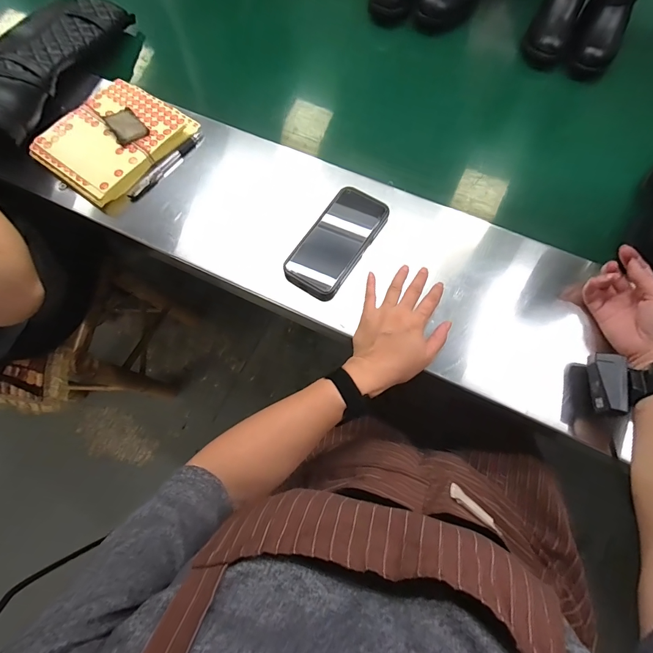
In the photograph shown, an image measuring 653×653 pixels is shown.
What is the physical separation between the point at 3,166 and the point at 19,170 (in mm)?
27

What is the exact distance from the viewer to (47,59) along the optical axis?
58.8 centimetres

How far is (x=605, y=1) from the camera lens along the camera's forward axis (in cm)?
59.9

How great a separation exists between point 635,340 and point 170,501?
53.1 centimetres

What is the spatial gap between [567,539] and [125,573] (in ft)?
1.523

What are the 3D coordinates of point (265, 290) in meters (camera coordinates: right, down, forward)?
(-0.366, -0.219, 2.152)

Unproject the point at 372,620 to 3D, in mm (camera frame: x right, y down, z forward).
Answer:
(26, 168, 205)

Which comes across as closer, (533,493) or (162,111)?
(533,493)

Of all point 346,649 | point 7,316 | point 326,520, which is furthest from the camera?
point 7,316

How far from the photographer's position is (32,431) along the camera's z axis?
40.41 inches

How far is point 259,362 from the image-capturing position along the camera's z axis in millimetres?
1234

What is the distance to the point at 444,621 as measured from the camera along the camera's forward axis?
208 mm

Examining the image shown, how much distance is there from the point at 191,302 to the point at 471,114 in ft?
3.255

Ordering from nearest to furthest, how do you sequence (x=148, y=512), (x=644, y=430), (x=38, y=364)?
1. (x=148, y=512)
2. (x=644, y=430)
3. (x=38, y=364)

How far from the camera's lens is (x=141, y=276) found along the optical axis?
1051 mm

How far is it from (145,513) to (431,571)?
0.244m

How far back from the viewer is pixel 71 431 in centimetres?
110.9

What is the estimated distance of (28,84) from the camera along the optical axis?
1.861 ft

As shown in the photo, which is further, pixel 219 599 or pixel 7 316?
pixel 7 316

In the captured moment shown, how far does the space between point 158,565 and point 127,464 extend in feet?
3.449

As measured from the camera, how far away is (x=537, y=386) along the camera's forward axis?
0.724m

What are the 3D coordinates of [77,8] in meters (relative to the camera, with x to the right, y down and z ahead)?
(-0.455, -0.580, 0.653)

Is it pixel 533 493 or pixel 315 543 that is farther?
pixel 533 493
